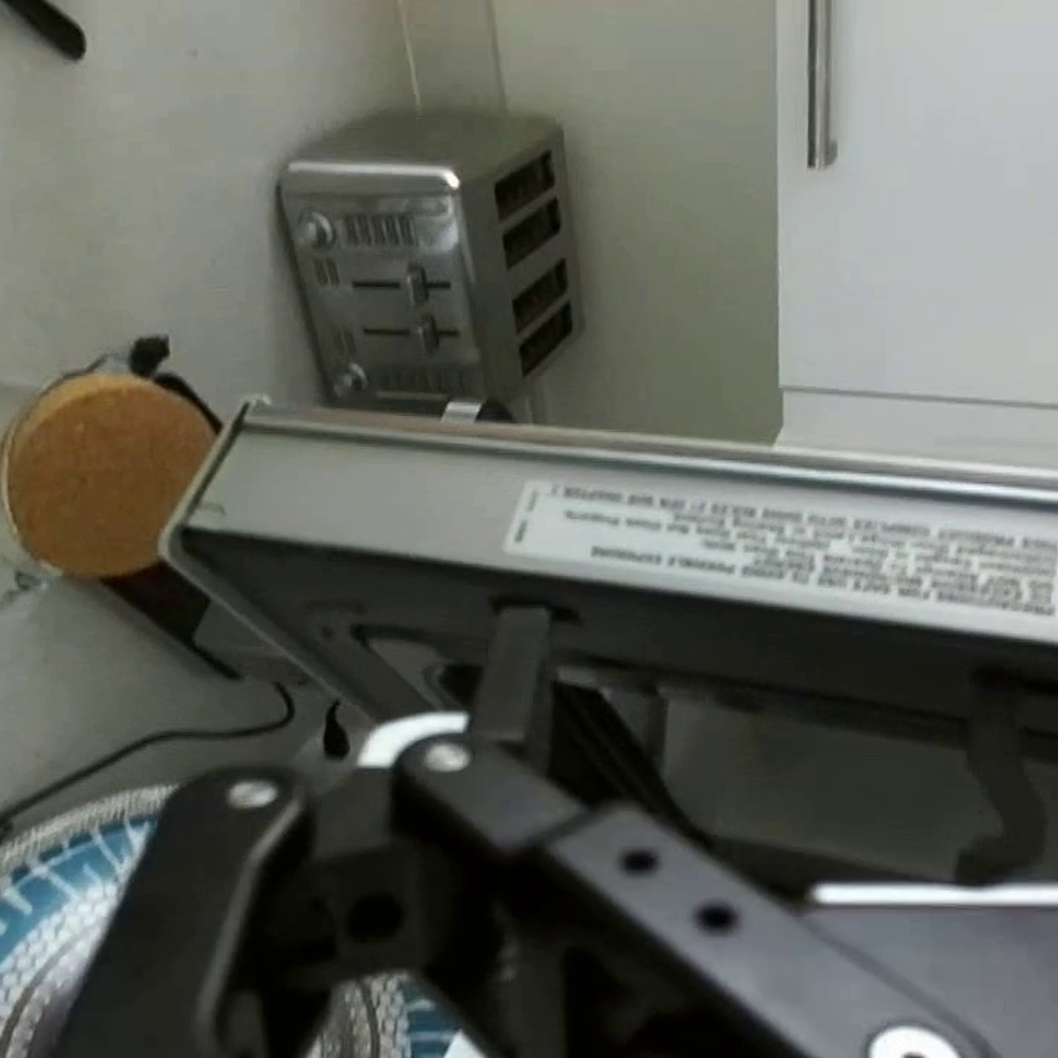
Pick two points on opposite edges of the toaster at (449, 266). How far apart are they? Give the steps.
Physical size ≈ 29.8 cm
Endpoints: (296, 281), (578, 254)
Size in the image = √((578 − 296)² + (281 − 254)²) = 283 px
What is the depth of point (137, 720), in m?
0.91
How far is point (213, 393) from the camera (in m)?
0.94
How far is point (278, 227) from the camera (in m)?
1.00
